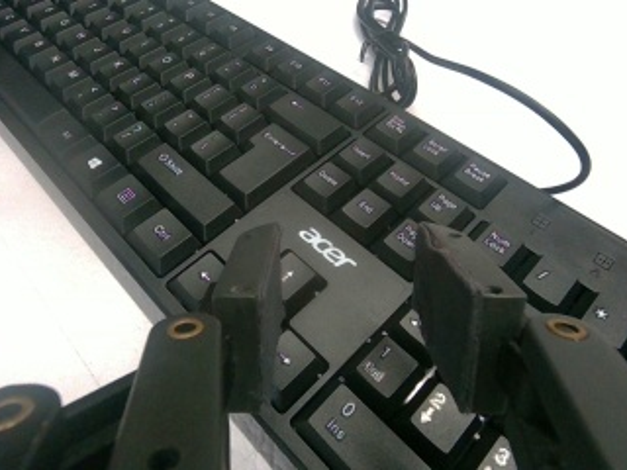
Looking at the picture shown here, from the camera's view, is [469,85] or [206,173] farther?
[469,85]

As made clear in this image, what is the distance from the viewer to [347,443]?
0.108 meters

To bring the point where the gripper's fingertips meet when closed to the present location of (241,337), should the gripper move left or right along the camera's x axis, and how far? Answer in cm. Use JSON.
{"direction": "left", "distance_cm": 2.1}

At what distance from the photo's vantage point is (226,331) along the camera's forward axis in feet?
0.245

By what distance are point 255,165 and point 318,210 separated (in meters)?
0.031

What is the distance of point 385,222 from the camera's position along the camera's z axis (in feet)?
0.490

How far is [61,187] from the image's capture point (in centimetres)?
16.6

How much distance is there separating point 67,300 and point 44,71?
12.1cm

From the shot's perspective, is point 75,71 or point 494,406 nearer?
point 494,406

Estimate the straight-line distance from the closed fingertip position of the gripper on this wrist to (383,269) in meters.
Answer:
0.032

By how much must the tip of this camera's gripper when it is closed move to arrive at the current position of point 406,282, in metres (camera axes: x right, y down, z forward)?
(0.022, 0.009, 0.026)

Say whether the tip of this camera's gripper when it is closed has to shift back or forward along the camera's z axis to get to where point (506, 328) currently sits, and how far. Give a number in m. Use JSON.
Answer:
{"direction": "back", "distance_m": 0.043}

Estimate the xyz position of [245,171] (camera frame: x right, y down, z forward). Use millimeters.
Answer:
(-25, -24, 161)

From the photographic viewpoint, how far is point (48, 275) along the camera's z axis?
159mm

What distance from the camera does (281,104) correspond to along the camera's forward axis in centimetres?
18.2

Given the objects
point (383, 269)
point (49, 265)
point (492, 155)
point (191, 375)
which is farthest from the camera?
point (492, 155)

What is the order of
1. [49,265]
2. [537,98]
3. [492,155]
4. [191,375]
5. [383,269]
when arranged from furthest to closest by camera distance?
[537,98] > [492,155] > [49,265] > [383,269] > [191,375]

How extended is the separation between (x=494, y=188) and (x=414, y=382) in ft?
0.263

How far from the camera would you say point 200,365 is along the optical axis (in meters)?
0.062

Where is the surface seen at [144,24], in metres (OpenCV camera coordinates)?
(-0.089, -0.111, 0.223)

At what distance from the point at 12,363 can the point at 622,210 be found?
0.780ft

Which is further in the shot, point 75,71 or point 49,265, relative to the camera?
point 75,71

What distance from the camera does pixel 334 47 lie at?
0.248 meters

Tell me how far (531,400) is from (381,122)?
13.3cm

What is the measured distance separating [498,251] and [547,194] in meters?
0.037

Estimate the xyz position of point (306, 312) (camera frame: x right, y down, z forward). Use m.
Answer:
(-0.002, 0.024, 0.132)

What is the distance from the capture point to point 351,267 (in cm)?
14.1
